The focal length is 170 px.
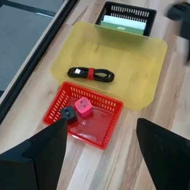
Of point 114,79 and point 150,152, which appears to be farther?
point 114,79

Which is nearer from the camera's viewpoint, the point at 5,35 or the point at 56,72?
the point at 56,72

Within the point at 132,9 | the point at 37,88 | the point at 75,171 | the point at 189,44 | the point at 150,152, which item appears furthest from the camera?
the point at 132,9

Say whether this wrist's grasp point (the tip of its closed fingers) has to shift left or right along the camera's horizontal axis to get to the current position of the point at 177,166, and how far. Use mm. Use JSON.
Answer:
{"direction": "right", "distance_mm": 27}

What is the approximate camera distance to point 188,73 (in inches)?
18.73

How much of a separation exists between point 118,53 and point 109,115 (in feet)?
0.654

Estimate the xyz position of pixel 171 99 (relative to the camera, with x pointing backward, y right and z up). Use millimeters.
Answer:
(-446, 195, -13)

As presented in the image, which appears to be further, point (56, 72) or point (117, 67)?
point (117, 67)

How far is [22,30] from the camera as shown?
1.658 m

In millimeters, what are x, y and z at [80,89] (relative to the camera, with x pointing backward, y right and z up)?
(-408, -35, 13)

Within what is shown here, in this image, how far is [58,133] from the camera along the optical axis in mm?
83

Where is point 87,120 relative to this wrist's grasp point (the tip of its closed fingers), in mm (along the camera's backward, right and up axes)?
(-315, -24, -45)

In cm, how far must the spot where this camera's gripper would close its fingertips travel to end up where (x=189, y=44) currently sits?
30.6

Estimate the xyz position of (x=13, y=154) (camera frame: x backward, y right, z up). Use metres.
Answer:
(-0.060, -0.030, -0.022)

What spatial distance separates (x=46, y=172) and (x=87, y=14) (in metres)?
0.607

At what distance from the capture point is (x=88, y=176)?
0.376 meters

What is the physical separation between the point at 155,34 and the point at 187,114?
0.265 meters

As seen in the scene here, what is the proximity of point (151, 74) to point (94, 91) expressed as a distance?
18.2 centimetres

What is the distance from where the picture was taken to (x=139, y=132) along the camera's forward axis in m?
0.104

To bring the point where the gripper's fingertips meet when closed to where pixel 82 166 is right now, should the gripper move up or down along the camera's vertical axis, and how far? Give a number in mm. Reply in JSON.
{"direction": "down", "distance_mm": 142}

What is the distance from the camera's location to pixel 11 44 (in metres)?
1.587

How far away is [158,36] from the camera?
0.536 meters

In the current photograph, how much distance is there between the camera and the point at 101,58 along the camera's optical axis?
50.9 cm

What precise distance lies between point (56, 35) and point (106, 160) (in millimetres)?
411

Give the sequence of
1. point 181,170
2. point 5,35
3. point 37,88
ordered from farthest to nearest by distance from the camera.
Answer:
point 5,35, point 37,88, point 181,170

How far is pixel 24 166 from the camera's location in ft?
0.166

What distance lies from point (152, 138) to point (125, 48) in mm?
456
